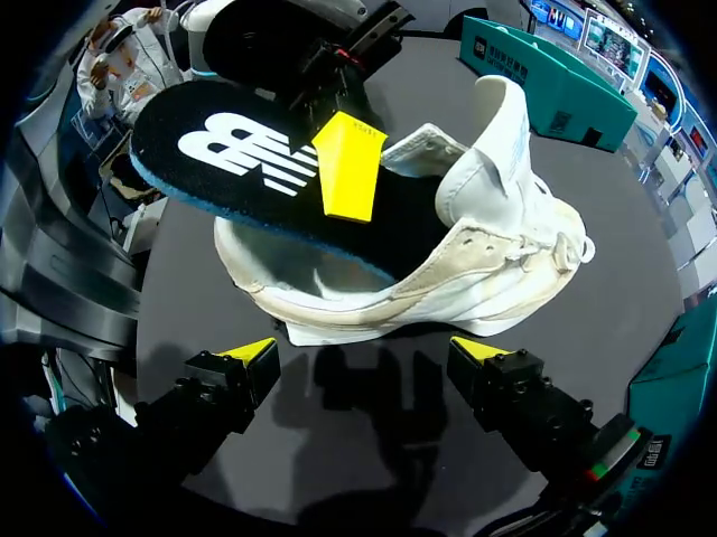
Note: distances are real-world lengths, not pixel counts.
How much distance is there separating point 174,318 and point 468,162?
11.68 inches

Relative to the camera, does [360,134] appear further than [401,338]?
No

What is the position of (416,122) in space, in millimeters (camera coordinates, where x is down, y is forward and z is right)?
(-190, 290, 74)

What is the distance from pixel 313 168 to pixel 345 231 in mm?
27

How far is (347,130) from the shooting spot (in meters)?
0.079

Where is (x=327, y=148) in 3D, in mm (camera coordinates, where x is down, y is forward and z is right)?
(-41, 82, -13)

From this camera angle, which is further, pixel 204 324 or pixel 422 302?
pixel 204 324

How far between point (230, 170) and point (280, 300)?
0.219 ft

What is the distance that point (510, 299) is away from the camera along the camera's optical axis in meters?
0.134

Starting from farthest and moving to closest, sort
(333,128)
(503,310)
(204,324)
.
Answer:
1. (204,324)
2. (503,310)
3. (333,128)

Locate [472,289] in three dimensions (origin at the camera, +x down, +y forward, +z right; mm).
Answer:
(17, 115, 57)

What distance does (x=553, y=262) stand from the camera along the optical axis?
0.131 metres

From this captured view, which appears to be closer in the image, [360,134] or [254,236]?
[360,134]

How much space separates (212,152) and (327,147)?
0.042 meters

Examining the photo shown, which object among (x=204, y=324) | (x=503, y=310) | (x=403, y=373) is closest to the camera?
(x=503, y=310)

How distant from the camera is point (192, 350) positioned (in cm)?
18.2

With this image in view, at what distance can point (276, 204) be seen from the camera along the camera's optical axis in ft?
0.233

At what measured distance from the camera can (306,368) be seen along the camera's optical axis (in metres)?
0.173

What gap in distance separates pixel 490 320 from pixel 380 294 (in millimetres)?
99

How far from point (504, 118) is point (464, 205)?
3.5 cm

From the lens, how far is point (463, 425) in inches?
5.56

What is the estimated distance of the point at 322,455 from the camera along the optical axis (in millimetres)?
140

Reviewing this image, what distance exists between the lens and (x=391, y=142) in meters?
0.274
